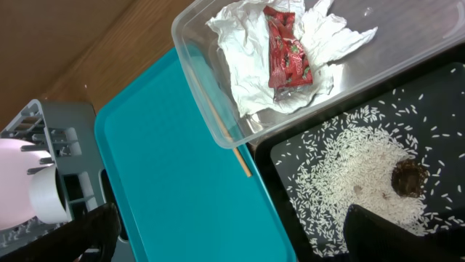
Which one is the hand closer to, the teal tray seen at (199, 215) or the red wrapper? Tell me briefly.
The red wrapper — that one's closer.
Before grasping the black tray seen at (449, 239), what lateral and vertical alignment move is needed? Answer in centimetres. No need to be exact. Tell me briefly.
The move is 24 cm right and 15 cm down.
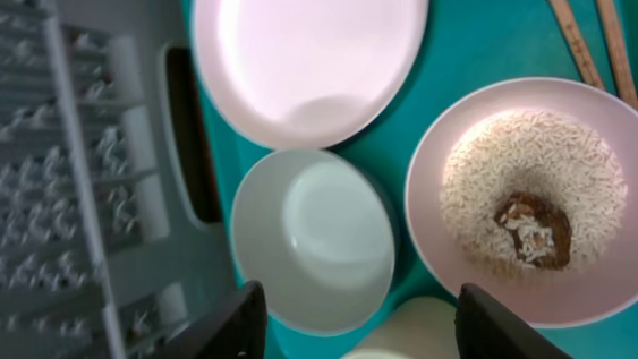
Before grasping the teal tray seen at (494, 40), what lateral and vertical alignment move is needed? Answer in centimetres. No need to be exact. Tell me briefly.
The move is 8 cm right and 5 cm up.
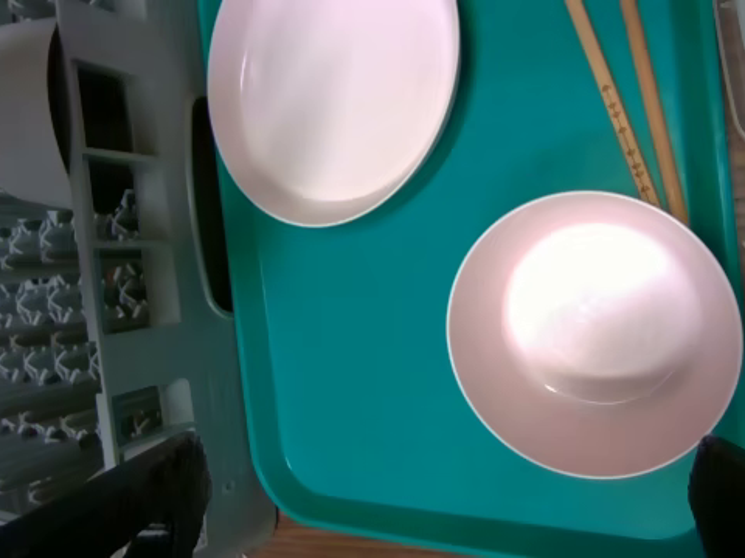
Before grasping the teal tray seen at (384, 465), what lateral and vertical alignment move is needed? Answer in centimetres. No need to be exact. Tell me briefly.
The move is 4 cm left and 17 cm down.
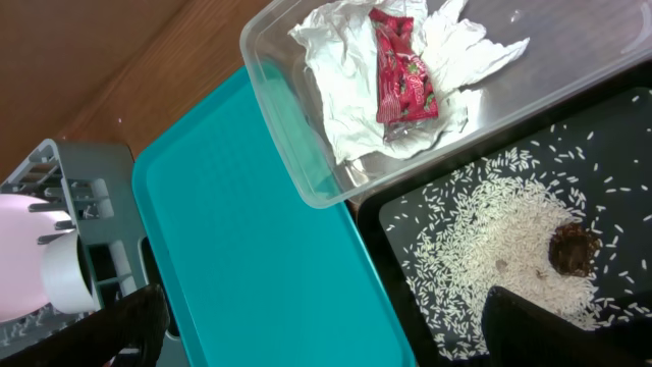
Before grasping the black tray seen at (603, 105), what lateral and vertical alignment move is needed? Answer in centimetres. No need to be exact. Tell me briefly.
The move is 23 cm right and 2 cm up.
